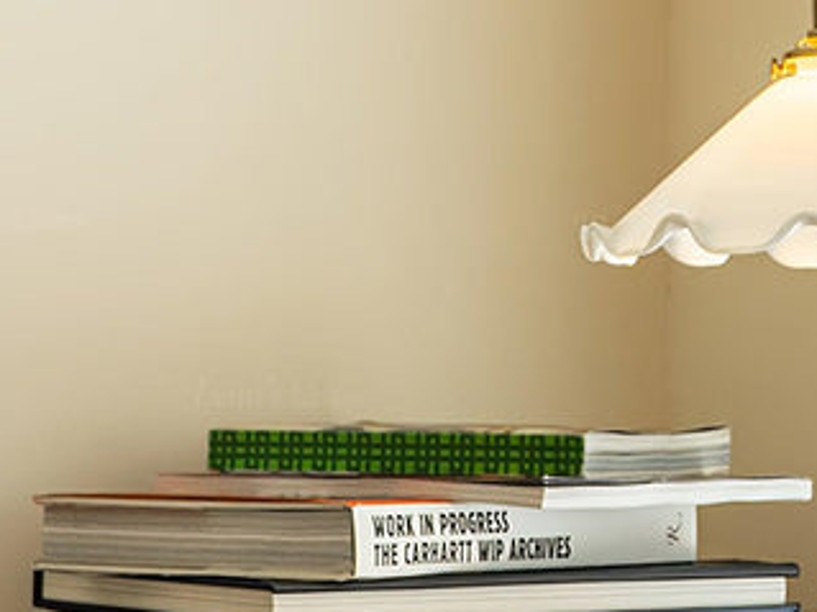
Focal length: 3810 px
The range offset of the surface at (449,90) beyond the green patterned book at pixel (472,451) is 1 foot.
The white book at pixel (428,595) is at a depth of 6 feet.
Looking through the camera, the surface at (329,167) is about 7 feet away.
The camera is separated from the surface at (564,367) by 7 feet.
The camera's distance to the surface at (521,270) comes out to 7 feet.
